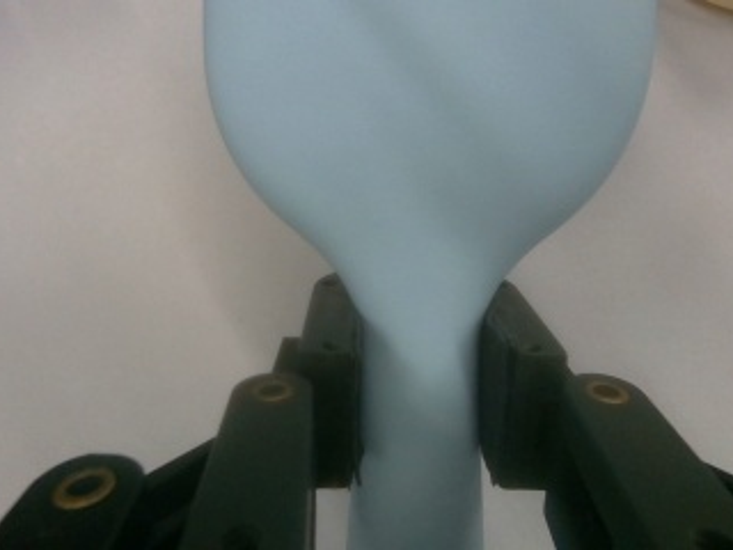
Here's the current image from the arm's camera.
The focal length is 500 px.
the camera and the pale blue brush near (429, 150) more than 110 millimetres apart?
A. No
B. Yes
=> A. No
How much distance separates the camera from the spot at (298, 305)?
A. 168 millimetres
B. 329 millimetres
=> A. 168 millimetres
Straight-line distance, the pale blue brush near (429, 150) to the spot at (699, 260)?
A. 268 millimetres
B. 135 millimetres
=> B. 135 millimetres
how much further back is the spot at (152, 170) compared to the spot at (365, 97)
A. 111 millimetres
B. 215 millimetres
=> A. 111 millimetres
